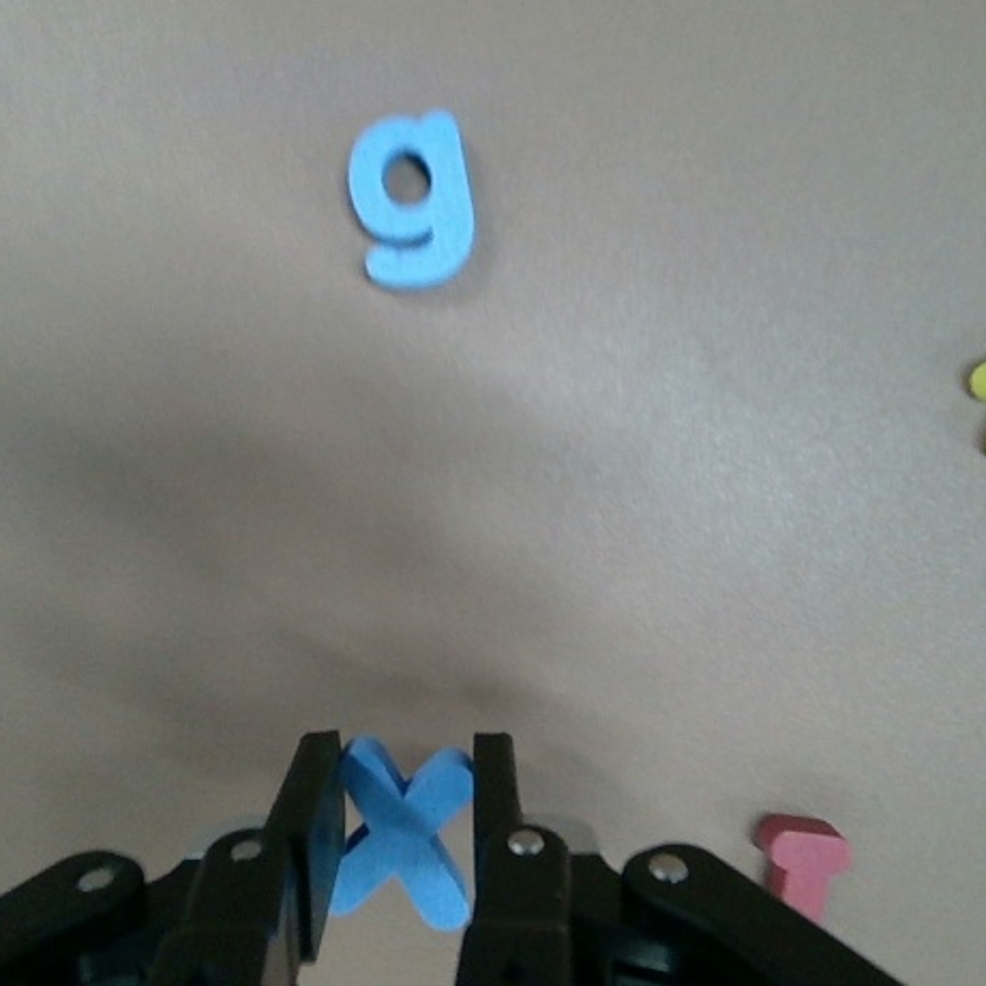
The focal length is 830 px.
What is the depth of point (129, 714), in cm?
17.8
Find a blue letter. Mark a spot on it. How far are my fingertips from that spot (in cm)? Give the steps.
Where the fingertips would meet: at (406, 776), depth ≈ 16.4 cm
Blue letter: at (425, 236), depth ≈ 16.7 cm
Ahead = object depth - fingertip depth = 16.7 - 16.4 = 0.3 cm
Right of the fingertips ≈ 0.4 cm
Down from the fingertips ≈ -10.8 cm
Straight-line distance = sqrt(ahead^2 + right^2 + down^2) = sqrt(0.3^2 + 0.4^2 + (-10.8)^2) = 10.8 cm
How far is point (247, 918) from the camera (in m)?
0.097
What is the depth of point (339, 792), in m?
0.153
